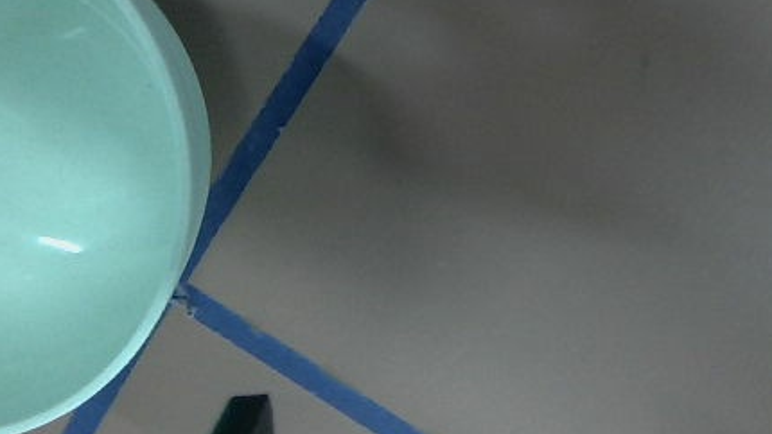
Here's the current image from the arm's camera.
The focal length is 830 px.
Prompt: teleop check: sideways distance from claw to the green bowl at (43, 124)?
Response: left 14.4 cm

Prompt: What distance separates the green bowl from the camera?
Response: roughly 26.4 cm

